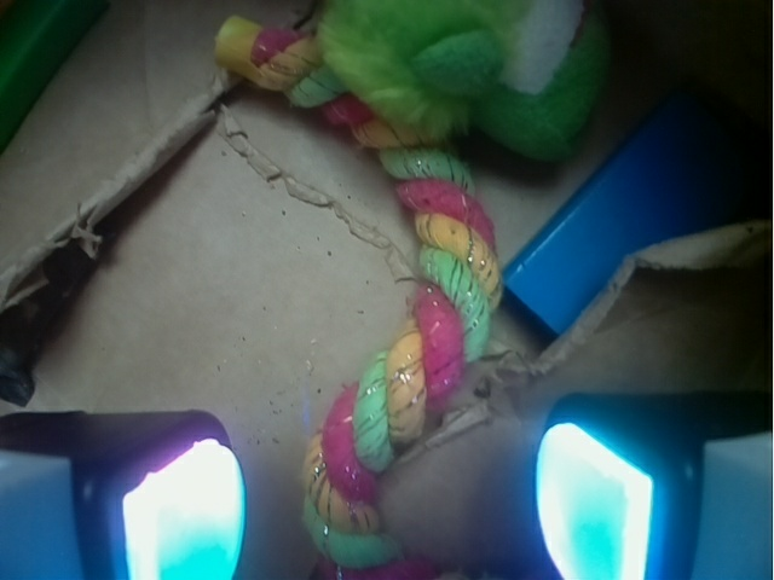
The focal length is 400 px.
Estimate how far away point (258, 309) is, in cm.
10.6
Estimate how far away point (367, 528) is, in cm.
8.6
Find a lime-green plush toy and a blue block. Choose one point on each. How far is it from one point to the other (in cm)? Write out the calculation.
Lime-green plush toy: pixel (448, 62), depth ≈ 6.7 cm
Blue block: pixel (617, 231), depth ≈ 8.7 cm
Difference across the image ≈ 4.9 cm
Depth difference = 8.7 - 6.7 = 2.0 cm
Straight-line distance = √(difference across the image² + depth difference²) = √(4.9² + 2.0²) = 5.3 cm
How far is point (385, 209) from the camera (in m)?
0.106
